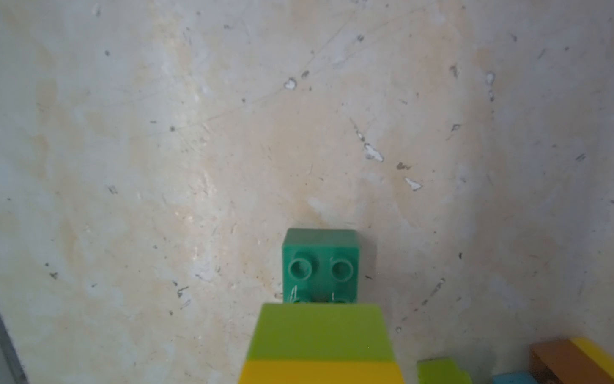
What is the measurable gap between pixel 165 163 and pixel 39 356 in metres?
0.128

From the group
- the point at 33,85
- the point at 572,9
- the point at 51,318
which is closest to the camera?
the point at 572,9

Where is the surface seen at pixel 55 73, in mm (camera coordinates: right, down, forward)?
(-103, -45, 126)

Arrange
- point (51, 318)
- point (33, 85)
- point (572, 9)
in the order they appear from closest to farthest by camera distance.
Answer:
1. point (572, 9)
2. point (33, 85)
3. point (51, 318)

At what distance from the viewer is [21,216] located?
140mm

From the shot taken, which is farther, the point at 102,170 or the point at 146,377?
the point at 146,377

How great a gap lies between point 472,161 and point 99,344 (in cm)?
20.4

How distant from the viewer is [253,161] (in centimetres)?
12.7

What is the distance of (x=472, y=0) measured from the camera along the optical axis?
0.355 ft

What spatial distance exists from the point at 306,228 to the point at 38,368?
0.168 m

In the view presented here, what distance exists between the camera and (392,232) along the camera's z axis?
0.420 ft

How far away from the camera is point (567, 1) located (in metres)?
0.106

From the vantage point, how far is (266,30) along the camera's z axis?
0.116 meters

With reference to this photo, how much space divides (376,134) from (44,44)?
0.452ft

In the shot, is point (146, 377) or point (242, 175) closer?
point (242, 175)

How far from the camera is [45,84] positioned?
0.416ft

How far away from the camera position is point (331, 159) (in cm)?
12.4

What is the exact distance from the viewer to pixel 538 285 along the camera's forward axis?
128mm

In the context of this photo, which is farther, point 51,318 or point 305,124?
point 51,318

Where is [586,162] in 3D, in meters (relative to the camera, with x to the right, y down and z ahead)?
(0.119, -0.012, 0.115)

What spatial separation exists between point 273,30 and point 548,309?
17.3 centimetres

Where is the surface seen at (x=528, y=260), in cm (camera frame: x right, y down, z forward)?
(10.3, 3.0, 12.6)

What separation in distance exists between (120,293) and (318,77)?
0.136 metres
